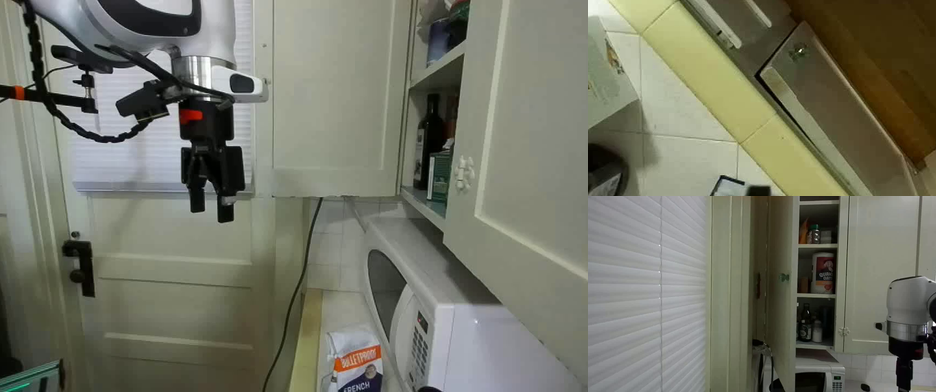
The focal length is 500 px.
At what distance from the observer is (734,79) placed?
0.54 m

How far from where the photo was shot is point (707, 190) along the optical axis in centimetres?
58.1

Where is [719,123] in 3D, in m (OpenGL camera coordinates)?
(-0.046, -0.028, -0.558)

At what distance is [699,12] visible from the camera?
57.4 cm

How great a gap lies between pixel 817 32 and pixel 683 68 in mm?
946

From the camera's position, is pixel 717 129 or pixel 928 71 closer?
pixel 717 129

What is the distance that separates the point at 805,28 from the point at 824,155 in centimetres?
78.5

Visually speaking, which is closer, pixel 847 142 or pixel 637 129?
pixel 637 129

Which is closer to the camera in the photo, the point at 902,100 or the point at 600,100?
the point at 600,100

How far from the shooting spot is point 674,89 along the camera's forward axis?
55.8 centimetres

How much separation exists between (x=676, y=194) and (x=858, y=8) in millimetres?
978

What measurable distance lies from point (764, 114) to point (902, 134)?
1029mm

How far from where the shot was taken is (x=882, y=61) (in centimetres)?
143.9

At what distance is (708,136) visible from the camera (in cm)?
56.4

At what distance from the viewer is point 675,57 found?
54.6 cm

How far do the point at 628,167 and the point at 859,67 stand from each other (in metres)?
0.98

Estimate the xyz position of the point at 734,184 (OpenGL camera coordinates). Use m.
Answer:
(-0.032, -0.099, -0.564)

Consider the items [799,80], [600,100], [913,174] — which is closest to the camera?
[600,100]

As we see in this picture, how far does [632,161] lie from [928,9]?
1059 millimetres

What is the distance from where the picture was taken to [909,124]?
4.816 ft

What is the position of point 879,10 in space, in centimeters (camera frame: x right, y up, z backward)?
(33.2, 24.4, -140.7)

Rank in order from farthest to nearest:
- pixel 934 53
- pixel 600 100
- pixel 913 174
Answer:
pixel 934 53, pixel 913 174, pixel 600 100

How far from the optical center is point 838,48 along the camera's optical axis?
4.752 ft
